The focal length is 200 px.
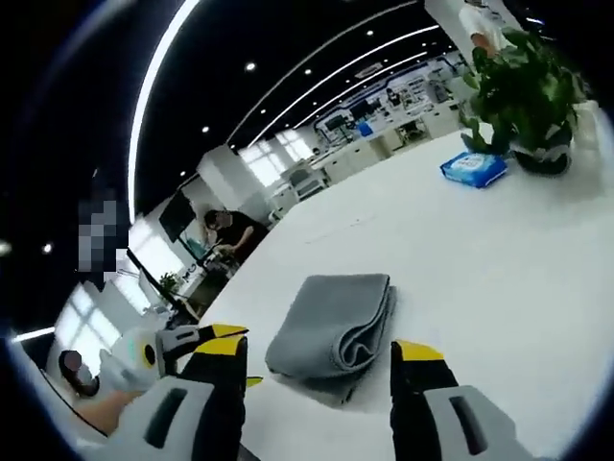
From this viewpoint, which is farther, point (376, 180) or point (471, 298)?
point (376, 180)

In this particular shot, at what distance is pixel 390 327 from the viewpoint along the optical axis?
24.0 cm

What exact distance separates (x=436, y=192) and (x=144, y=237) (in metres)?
4.41

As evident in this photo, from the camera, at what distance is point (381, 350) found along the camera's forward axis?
0.720 ft

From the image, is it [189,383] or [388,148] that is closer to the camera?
[189,383]

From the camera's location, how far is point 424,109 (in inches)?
77.70

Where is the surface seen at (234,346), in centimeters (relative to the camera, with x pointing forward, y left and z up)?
(8.9, 4.1, -5.3)

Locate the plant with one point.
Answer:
(523, 92)

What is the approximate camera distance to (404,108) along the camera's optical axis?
244.2 centimetres

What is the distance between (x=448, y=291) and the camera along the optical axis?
22.0 cm

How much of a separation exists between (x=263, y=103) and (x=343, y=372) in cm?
500.3

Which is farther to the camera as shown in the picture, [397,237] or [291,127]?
[291,127]

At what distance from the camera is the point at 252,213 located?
7.961 ft

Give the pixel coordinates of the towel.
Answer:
(336, 327)

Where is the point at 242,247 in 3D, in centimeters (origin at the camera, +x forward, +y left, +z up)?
(204.0, 76.6, -3.1)

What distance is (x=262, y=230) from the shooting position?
2.22 meters

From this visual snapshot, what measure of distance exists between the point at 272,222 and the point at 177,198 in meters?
1.14

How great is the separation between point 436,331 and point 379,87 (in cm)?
635.9

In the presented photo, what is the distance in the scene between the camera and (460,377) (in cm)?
12.7
